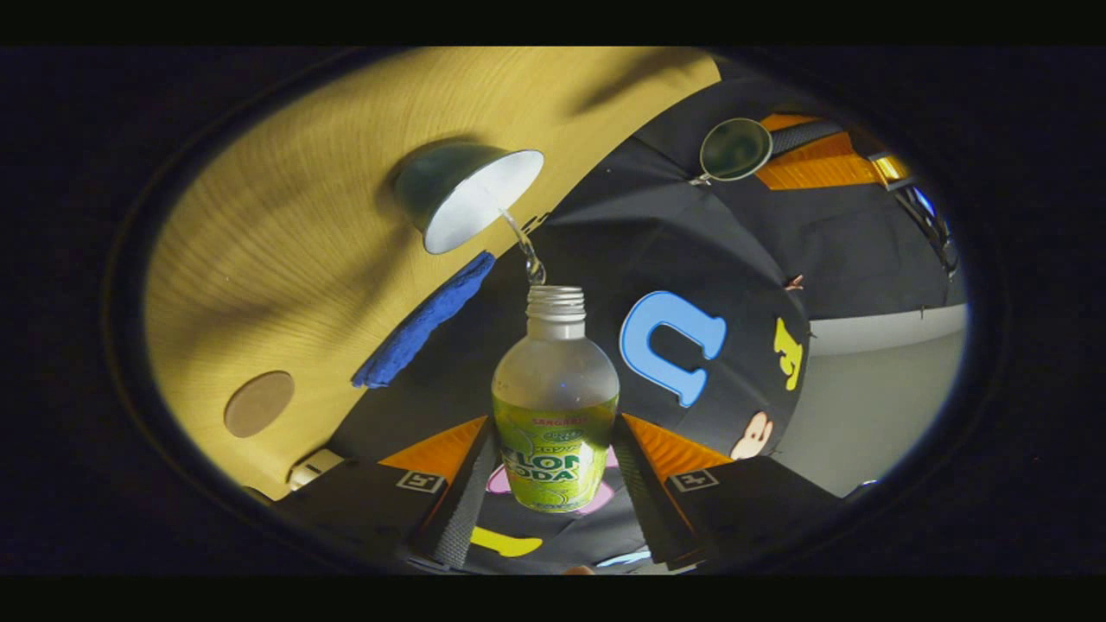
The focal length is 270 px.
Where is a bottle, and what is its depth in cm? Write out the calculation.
Location: (555, 381)
Opposite edges: (492, 398), (617, 398)
Size in pixels = 617 − 492 = 125 px
Real size ≈ 5.4 cm
Distance = focal length × real size ÷ size in pixels = 270 × 5.4 ÷ 125 = 11.7 cm
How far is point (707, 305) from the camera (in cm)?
56.7
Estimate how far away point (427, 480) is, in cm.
6.7
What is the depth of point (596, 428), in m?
0.110
